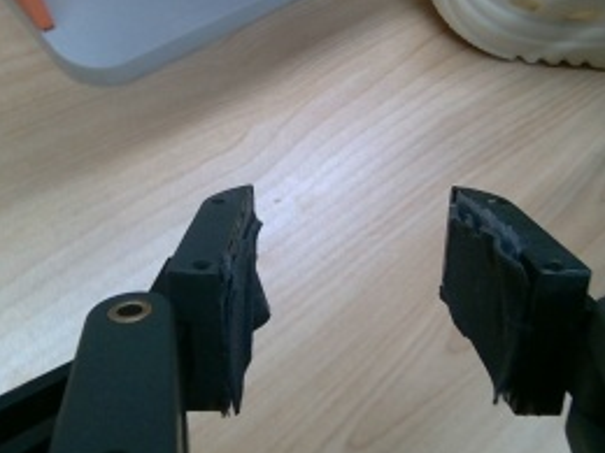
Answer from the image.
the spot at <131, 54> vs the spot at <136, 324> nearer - The spot at <136, 324>.
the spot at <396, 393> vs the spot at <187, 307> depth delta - 12.2cm.
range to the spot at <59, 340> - 17.9cm.
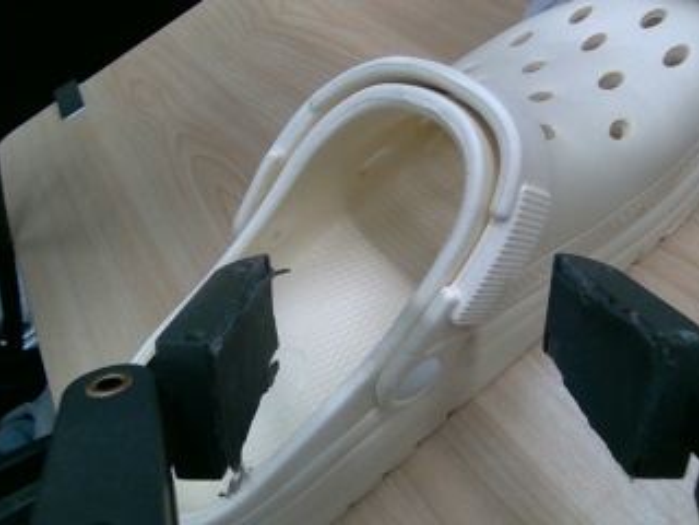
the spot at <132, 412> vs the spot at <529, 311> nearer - The spot at <132, 412>.
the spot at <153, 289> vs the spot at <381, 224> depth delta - 4.8cm.
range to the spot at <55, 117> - 38.2cm.
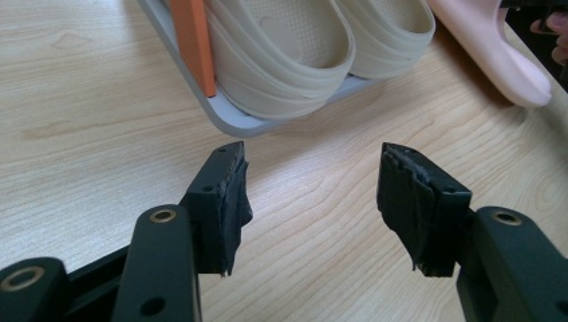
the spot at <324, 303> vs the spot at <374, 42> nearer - The spot at <324, 303>.
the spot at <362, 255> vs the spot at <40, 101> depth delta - 3.6cm.
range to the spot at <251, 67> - 16.5cm.
